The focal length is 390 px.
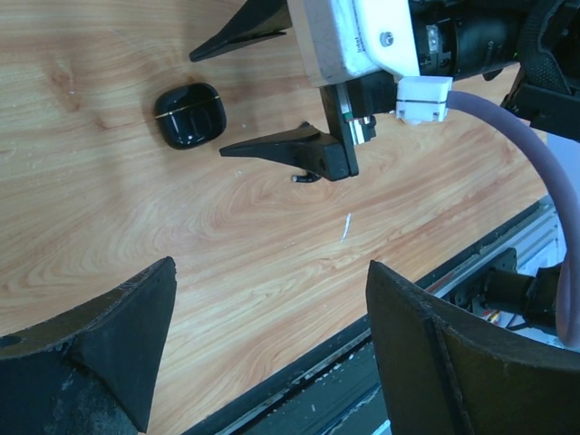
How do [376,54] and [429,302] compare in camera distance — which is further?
[376,54]

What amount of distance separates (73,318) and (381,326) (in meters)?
0.090

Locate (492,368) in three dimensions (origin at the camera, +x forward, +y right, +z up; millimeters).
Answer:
(67, 34, -26)

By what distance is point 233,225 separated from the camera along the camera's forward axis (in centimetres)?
34.0

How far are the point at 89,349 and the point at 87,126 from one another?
22.8cm

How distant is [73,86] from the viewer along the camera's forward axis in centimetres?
25.4

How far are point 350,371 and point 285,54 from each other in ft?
1.143

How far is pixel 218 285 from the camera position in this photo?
336 mm

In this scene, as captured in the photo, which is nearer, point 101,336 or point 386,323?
point 101,336

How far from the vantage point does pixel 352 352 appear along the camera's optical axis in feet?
1.495

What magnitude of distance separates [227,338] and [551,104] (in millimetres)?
291

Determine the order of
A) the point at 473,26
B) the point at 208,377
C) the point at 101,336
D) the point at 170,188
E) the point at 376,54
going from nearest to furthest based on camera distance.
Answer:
the point at 101,336 < the point at 376,54 < the point at 473,26 < the point at 170,188 < the point at 208,377

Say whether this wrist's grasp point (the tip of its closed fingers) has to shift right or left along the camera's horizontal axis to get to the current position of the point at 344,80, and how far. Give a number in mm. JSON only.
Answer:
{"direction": "right", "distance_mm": 30}

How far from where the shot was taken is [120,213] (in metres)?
0.280

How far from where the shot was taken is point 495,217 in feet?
2.118

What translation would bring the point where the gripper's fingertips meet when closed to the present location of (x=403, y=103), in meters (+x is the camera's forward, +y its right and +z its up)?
(0.006, 0.052, 0.063)

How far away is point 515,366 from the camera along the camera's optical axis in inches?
2.46

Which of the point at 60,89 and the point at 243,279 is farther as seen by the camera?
the point at 243,279

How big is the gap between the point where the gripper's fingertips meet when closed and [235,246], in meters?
0.198

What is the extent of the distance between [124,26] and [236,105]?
0.333ft

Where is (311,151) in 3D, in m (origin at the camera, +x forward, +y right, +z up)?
(0.239, 0.013, 0.040)

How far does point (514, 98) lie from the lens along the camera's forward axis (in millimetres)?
232

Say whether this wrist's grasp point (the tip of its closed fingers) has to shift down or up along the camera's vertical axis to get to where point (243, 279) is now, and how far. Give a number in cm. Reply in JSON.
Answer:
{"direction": "down", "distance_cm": 3.7}

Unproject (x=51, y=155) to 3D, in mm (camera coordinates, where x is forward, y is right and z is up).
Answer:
(249, -157, 41)

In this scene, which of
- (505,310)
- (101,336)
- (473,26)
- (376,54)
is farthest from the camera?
(505,310)

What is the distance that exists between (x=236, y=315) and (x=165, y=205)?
0.393 ft

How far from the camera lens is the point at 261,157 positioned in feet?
0.920
